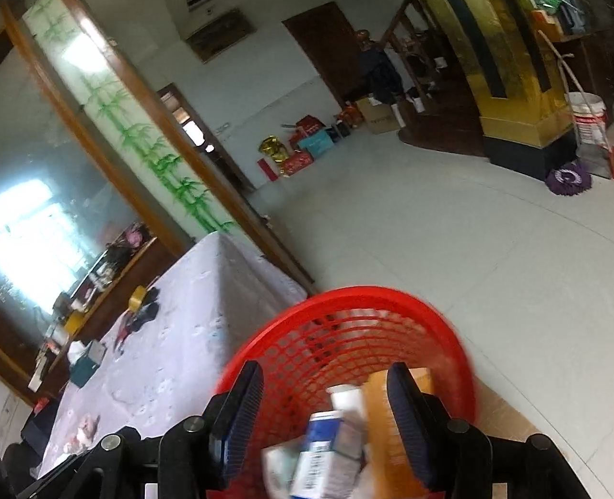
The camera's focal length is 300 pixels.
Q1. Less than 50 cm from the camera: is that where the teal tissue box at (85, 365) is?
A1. no

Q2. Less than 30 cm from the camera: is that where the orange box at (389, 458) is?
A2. yes

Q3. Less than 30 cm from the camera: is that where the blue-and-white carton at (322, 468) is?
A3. yes

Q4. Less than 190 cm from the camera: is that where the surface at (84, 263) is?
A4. yes

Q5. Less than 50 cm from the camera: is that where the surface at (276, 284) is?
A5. no

